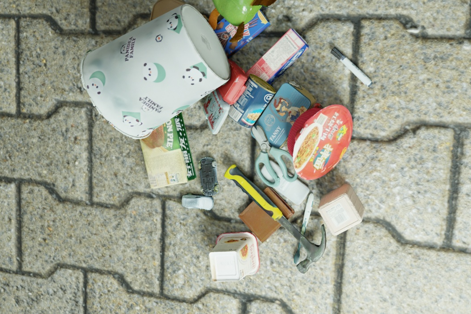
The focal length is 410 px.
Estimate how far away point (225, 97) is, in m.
0.979
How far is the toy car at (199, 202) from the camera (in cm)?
111.5
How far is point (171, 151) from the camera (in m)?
1.075
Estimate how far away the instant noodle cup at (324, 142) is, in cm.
96.8
